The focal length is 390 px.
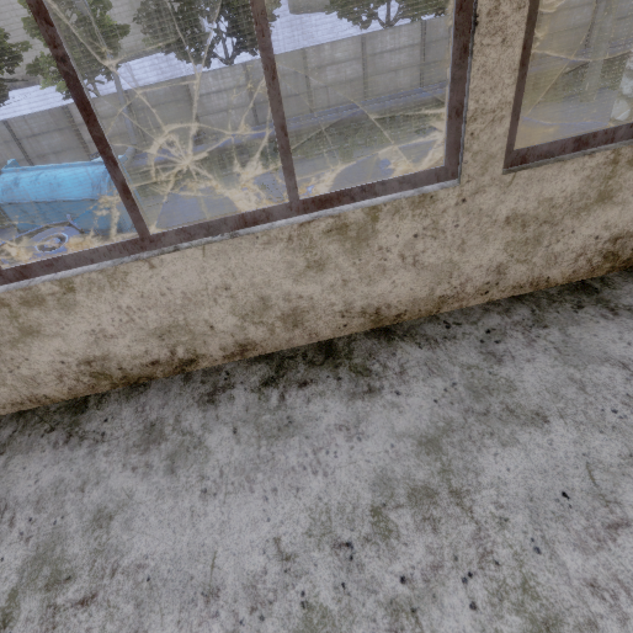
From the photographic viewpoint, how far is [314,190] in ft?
49.2

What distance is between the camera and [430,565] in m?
1.48

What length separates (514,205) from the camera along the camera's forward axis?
80.1 inches

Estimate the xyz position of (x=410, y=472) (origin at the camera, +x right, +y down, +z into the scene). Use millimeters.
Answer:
(392, 658, 1740)

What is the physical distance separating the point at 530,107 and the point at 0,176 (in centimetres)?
2224

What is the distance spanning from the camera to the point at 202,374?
2.30m

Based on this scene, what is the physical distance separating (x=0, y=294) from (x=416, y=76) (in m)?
22.9

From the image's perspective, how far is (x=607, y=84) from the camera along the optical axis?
18.5 m

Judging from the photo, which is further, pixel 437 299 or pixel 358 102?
pixel 358 102

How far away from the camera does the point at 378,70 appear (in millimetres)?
19440

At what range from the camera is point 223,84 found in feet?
60.0

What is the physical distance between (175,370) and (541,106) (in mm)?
21362

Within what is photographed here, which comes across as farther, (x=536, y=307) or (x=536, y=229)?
(x=536, y=307)

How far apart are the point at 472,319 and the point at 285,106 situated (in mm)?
20433

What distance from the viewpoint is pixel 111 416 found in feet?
7.07

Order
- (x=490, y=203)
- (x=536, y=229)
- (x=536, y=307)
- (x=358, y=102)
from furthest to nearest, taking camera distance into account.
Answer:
(x=358, y=102) → (x=536, y=307) → (x=536, y=229) → (x=490, y=203)

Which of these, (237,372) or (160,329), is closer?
(160,329)

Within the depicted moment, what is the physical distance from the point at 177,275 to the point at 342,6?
2311cm

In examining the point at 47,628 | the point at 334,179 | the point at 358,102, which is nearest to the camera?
the point at 47,628

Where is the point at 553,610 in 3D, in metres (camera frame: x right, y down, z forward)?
(0.75, 0.94, 1.36)

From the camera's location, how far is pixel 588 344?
2123mm

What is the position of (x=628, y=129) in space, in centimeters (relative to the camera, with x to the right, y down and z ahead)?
(146, -88, 193)

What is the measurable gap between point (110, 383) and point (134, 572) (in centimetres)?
106
